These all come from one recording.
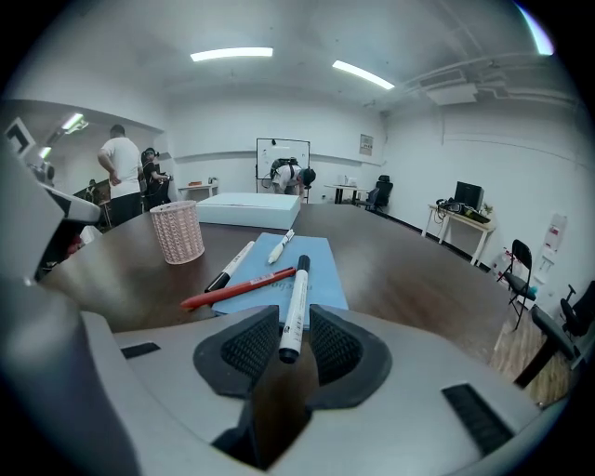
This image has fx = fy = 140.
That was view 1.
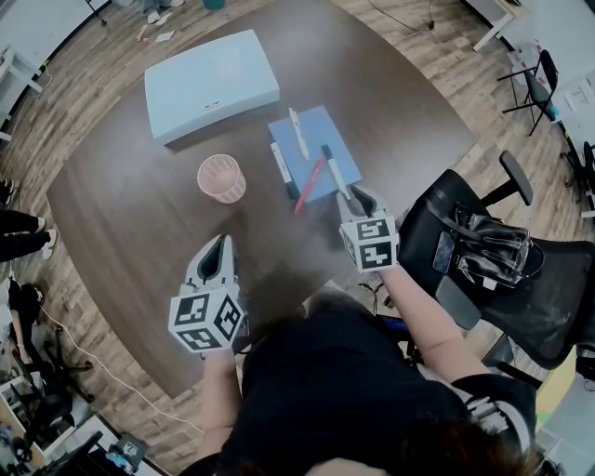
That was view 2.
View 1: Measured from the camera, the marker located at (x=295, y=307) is 11.9cm away.
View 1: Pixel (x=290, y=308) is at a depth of 12.0cm.
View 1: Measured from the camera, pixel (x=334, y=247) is 28.6cm away.
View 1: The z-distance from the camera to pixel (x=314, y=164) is 322.8cm.
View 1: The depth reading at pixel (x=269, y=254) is 23.9cm.
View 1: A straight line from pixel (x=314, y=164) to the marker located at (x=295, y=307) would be 364.6cm long.
